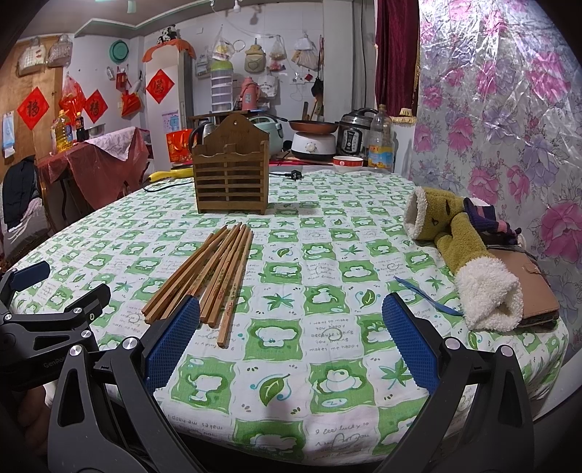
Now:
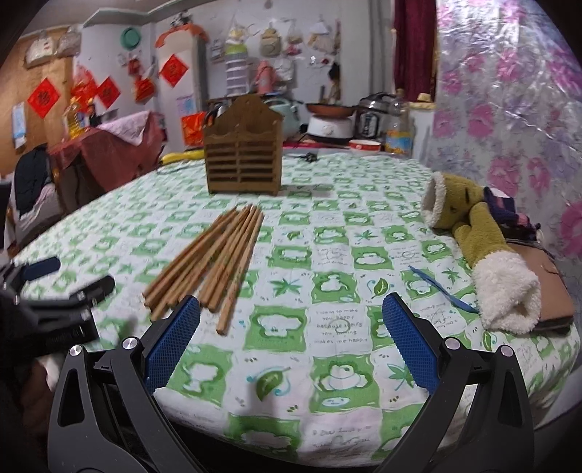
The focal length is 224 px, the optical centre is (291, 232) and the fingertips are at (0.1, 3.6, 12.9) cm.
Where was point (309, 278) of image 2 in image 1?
[300, 292]
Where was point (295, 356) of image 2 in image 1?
[293, 363]
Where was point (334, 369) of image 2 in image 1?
[330, 374]
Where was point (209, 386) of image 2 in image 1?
[214, 395]
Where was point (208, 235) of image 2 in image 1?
[202, 254]
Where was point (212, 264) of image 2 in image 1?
[208, 281]
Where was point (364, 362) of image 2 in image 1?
[358, 366]
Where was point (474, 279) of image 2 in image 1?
[456, 286]
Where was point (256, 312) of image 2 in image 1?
[253, 325]
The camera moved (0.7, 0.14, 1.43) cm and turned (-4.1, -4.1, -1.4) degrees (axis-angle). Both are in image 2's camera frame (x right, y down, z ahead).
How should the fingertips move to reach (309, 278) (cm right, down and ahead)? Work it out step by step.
In image 1: (300, 292)
Lens distortion: small
With the camera's turn undone = (300, 292) rotated by (4.1, 4.1, 1.4) degrees = (315, 276)
Parallax in x = 315 - 309 = 6 px, too small to triangulate
Depth ≈ 21.1 cm
Right of the camera = (x - centre x) × depth / focal length = (309 - 291) × 21.1 / 224 = 1.7 cm
Down from the camera = (y - centre y) × depth / focal length = (278 - 232) × 21.1 / 224 = 4.3 cm
Offset = (right, down, depth) - fingertips = (1.7, 4.3, 21.1) - (0.1, 3.6, 12.9) = (1.6, 0.7, 8.2) cm
Is that point where the fingertips would close? no
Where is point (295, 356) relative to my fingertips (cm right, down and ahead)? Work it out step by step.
In image 1: (293, 363)
Lens distortion: too large to triangulate
Depth ≈ 13.8 cm
Right of the camera ≈ 0.3 cm
Down from the camera ≈ 8.5 cm
Offset = (right, down, depth) - fingertips = (0.3, 8.5, 13.8) - (0.1, 3.6, 12.9) = (0.2, 4.9, 0.9) cm
Is that point where the fingertips would close? no
